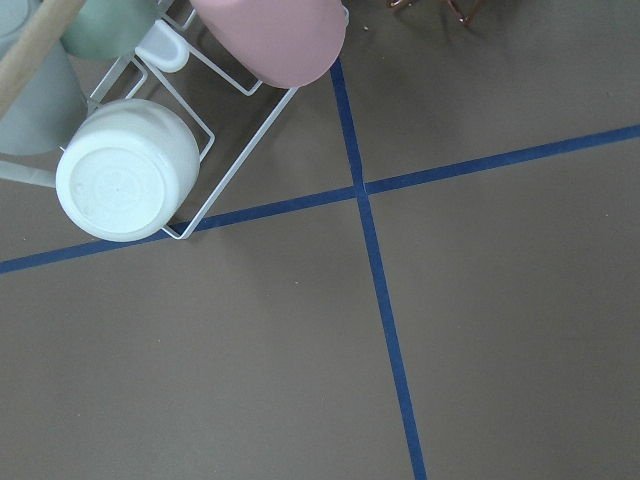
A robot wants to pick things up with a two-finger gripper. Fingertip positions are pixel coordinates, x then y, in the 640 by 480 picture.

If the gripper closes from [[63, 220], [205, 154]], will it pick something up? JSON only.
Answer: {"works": true}

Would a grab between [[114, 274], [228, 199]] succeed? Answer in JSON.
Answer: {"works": false, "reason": "slips"}

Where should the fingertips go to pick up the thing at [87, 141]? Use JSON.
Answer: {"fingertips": [[66, 141], [215, 174]]}

